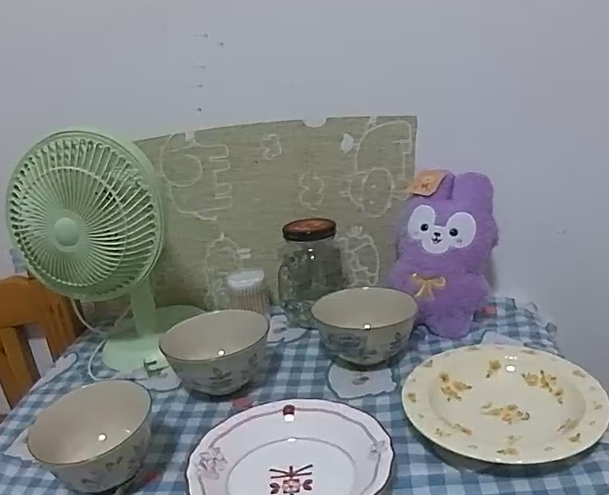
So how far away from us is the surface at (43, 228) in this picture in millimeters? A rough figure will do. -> Looks like 565 mm.
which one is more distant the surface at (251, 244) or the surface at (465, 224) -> The surface at (251, 244), I'd say.
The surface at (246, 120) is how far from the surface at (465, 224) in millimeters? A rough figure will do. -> I'd say 338 mm.
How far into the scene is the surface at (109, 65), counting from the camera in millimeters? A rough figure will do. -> It's about 731 mm away.
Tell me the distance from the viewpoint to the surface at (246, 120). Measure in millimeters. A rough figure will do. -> I'd estimate 741 mm.
